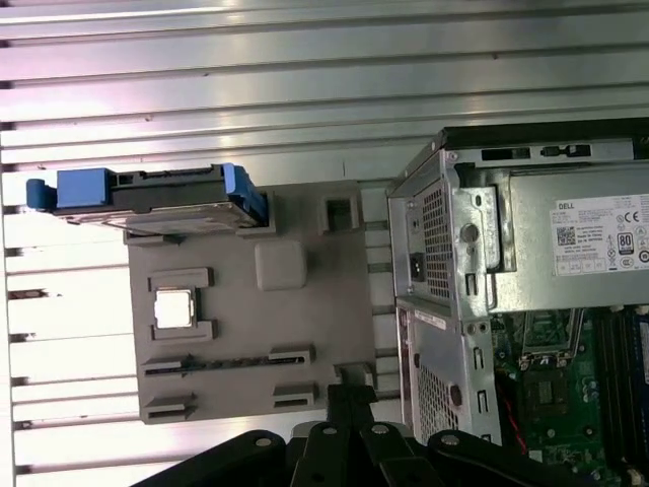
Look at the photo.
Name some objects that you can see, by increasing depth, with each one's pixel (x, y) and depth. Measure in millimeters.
silver power supply unit: [537, 227], 223 mm
green motherboard: [549, 390], 360 mm

